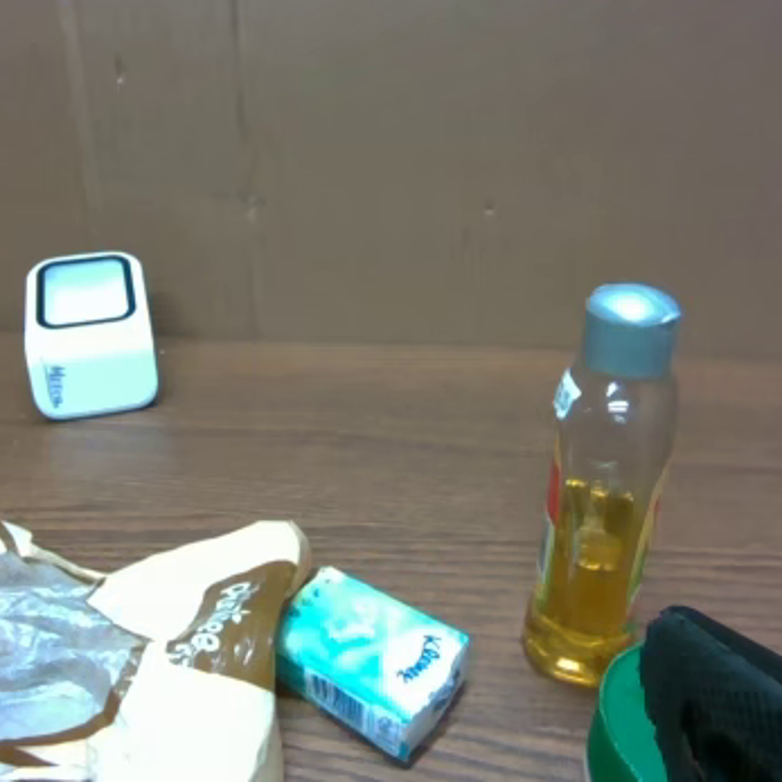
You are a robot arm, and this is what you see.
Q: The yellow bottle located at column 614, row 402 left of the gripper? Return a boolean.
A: false
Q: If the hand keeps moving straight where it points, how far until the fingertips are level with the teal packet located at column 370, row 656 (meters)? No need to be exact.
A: 0.15m
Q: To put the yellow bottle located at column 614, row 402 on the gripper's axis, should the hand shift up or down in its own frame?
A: down
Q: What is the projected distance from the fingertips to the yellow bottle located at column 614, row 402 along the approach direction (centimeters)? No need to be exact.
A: 16cm
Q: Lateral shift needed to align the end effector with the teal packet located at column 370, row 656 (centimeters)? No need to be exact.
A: right: 3cm
